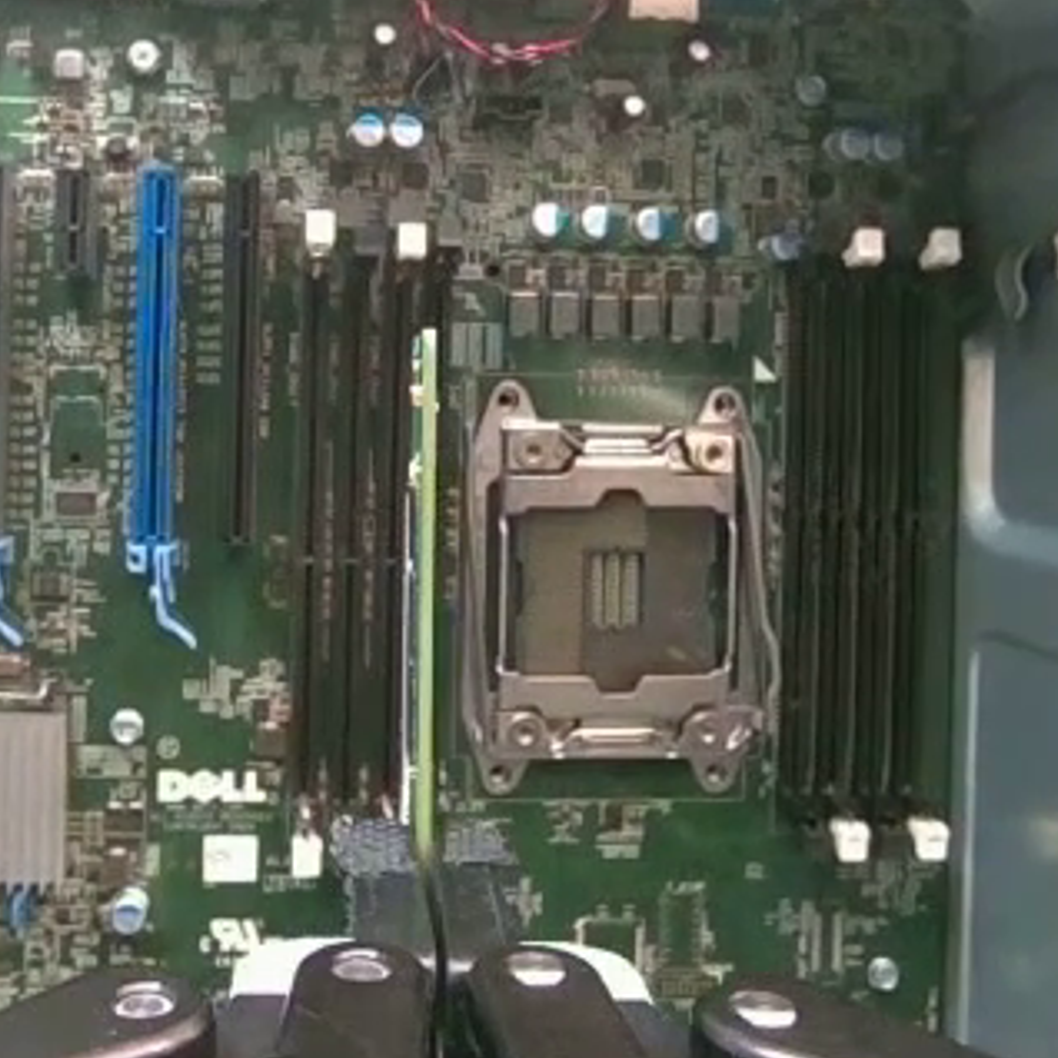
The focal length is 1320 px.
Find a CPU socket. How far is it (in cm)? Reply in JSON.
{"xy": [617, 640], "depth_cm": 33.0}
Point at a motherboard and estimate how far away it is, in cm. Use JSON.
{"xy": [284, 344], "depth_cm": 32.6}
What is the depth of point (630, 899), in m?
0.33
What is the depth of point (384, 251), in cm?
32.0
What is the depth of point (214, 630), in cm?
32.4
